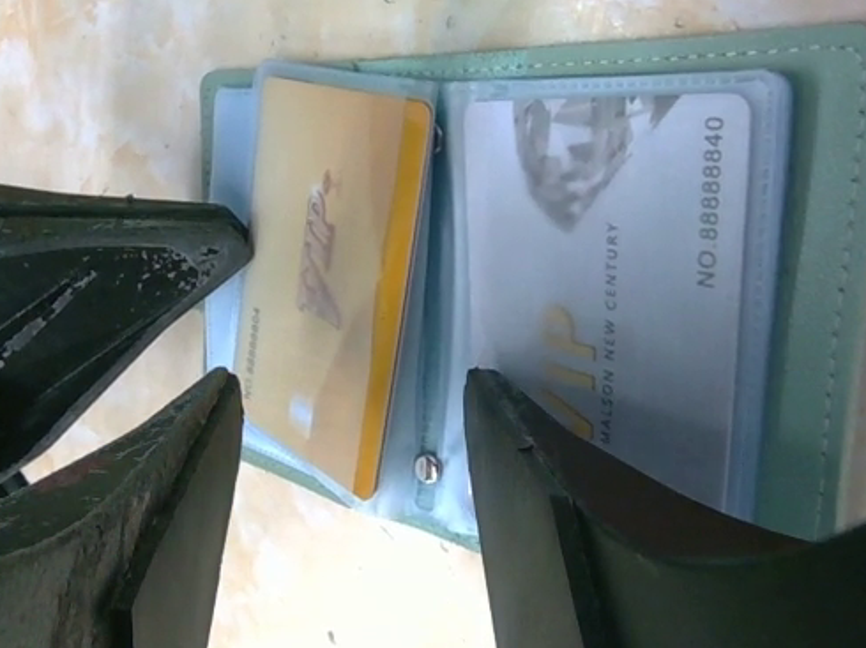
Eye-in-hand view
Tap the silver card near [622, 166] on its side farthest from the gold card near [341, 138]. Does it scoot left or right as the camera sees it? left
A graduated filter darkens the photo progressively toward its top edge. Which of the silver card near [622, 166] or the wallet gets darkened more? the wallet
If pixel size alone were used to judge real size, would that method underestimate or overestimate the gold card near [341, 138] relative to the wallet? underestimate
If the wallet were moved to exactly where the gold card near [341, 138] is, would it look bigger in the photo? no
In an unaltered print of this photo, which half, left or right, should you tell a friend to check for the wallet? right
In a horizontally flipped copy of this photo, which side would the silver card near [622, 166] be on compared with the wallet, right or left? right
